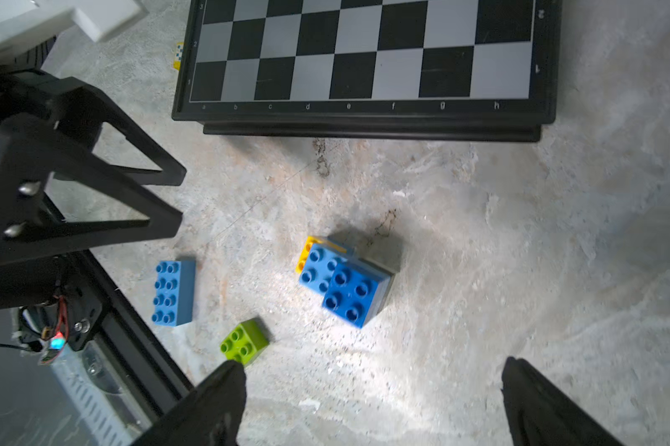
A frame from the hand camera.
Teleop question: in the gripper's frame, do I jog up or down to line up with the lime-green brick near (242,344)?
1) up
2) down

2

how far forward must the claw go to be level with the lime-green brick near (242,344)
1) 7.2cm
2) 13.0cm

2

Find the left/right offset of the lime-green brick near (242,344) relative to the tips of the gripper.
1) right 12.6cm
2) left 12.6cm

2

